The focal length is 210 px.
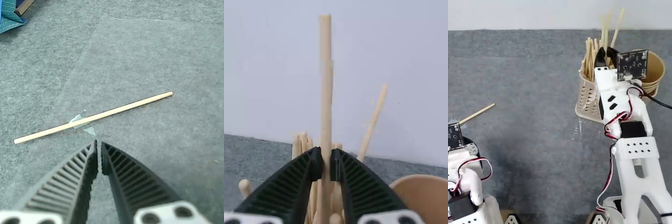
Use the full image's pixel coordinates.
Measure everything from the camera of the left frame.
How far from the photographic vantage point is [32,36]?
1.155 feet

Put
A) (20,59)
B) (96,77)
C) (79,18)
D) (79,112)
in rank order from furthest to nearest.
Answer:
(79,18), (20,59), (96,77), (79,112)

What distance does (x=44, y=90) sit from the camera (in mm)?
282

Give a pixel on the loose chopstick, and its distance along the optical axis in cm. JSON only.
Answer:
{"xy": [91, 117], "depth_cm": 24.8}

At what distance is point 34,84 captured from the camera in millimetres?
291

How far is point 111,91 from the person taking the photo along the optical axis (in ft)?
0.882

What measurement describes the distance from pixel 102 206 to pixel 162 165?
6.9cm

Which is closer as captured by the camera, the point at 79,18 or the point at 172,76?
the point at 172,76

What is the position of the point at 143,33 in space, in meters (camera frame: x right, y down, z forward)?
(0.048, -0.120, 0.324)

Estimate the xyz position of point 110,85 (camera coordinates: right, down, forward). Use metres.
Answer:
(-0.002, -0.034, 0.274)

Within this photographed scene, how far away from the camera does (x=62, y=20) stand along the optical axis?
1.205 ft

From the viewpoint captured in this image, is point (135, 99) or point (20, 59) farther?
point (20, 59)

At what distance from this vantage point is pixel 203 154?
21.1 centimetres

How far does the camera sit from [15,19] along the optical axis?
361 mm

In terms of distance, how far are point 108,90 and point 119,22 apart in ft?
0.471

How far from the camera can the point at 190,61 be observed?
0.282m

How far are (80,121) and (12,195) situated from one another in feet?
0.332
